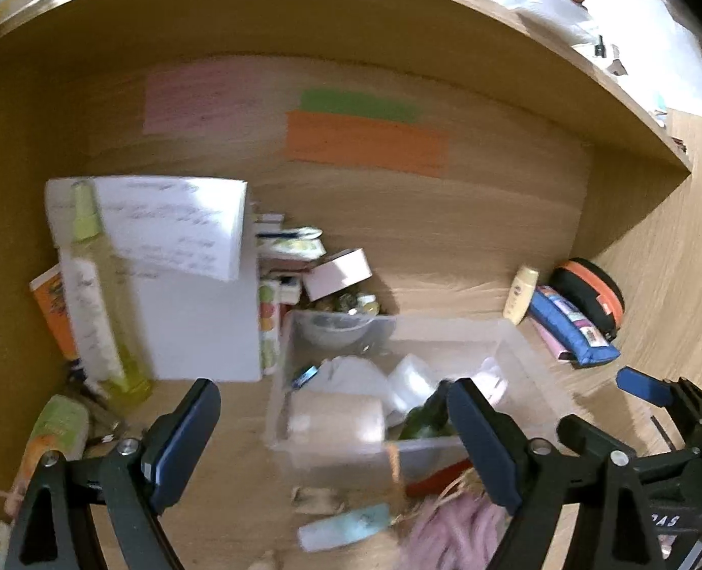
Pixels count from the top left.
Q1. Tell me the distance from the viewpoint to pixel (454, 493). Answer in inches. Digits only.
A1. 6.2

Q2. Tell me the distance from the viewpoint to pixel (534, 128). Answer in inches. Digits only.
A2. 14.7

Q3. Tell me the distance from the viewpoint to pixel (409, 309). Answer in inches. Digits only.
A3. 18.3

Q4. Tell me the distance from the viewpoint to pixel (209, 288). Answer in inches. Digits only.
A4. 10.0

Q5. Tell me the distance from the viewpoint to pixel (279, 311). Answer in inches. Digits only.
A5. 11.8

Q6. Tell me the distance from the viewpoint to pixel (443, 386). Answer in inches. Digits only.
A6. 8.0

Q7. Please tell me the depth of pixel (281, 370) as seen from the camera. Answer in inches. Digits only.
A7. 9.1

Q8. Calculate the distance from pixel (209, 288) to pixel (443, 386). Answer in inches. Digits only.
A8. 8.2

